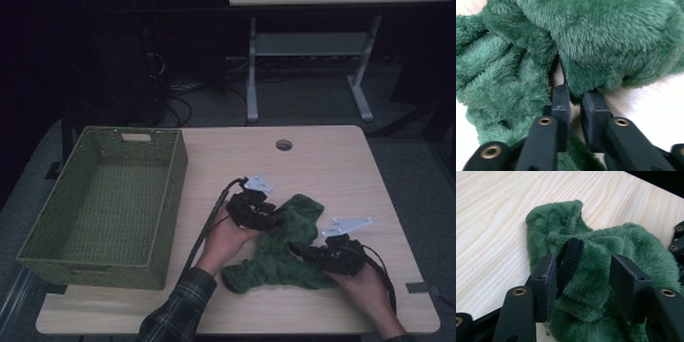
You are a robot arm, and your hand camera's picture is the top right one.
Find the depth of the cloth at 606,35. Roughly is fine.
3 inches
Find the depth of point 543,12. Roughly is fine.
3 inches
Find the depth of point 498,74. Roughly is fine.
4 inches
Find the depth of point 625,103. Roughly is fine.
5 inches
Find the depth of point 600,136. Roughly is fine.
3 inches
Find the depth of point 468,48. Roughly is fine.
4 inches
